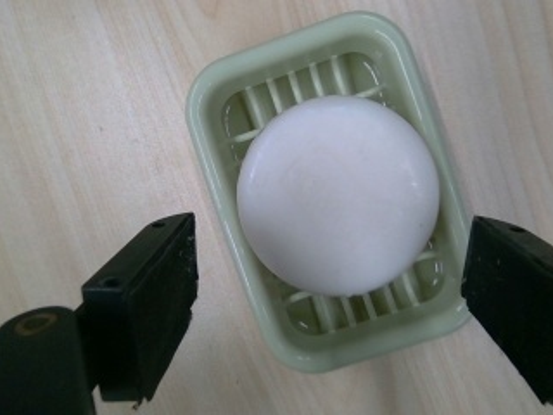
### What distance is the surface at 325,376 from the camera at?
173 millimetres

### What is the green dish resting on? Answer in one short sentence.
The green dish is on a light wood-grain surface.

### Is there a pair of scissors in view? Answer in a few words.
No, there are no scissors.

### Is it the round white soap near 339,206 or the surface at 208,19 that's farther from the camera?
the surface at 208,19

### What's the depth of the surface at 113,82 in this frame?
173 millimetres

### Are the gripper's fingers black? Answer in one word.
Yes

